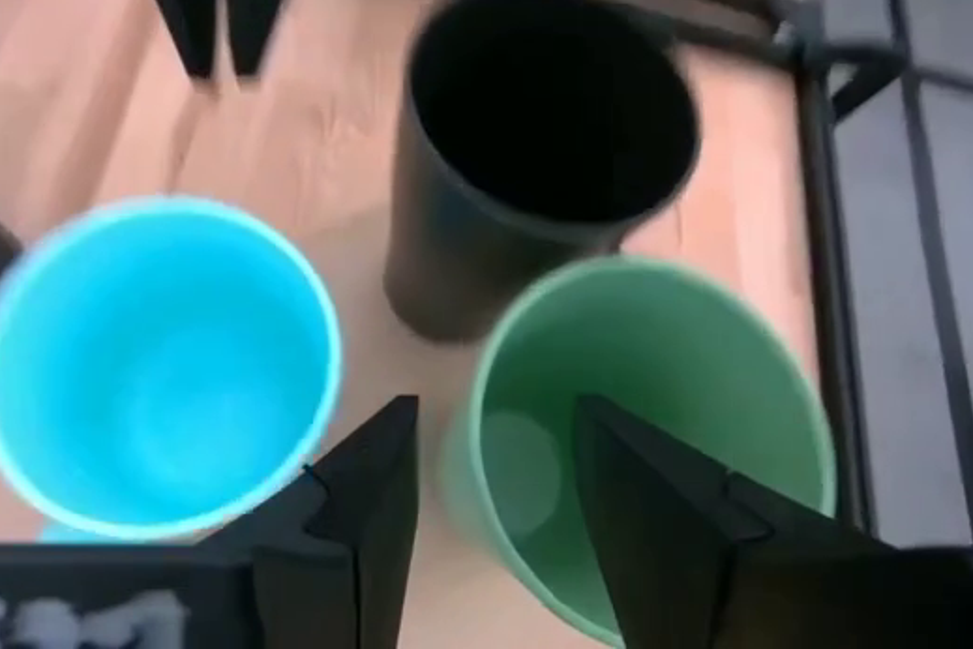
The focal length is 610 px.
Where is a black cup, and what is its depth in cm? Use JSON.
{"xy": [548, 145], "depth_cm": 19.9}
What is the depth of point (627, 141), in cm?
17.3
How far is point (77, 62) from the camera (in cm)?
42.7
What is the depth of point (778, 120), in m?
0.53
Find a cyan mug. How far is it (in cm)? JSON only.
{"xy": [156, 374], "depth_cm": 22.7}
